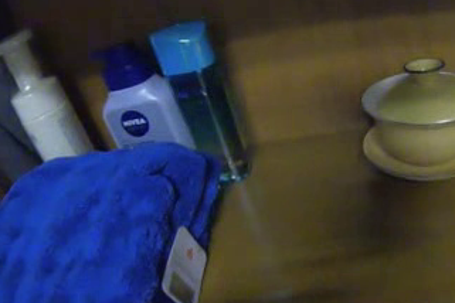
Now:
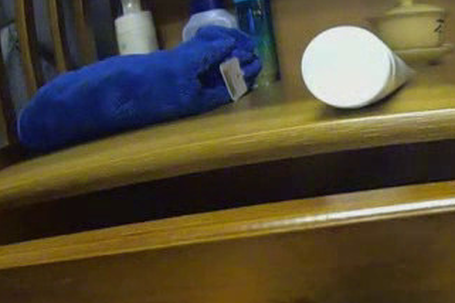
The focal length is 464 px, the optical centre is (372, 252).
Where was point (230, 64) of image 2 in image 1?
[178, 245]
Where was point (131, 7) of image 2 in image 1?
[28, 83]
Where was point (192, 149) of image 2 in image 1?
out of view
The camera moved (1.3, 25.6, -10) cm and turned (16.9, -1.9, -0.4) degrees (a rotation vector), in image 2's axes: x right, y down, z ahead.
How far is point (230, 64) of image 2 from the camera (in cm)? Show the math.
In image 1: (178, 245)
Lens distortion: too large to triangulate
Depth by eye ~ 35.4 cm
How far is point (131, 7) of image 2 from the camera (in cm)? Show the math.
In image 1: (28, 83)
Lens distortion: too large to triangulate
Depth by eye ~ 41.6 cm
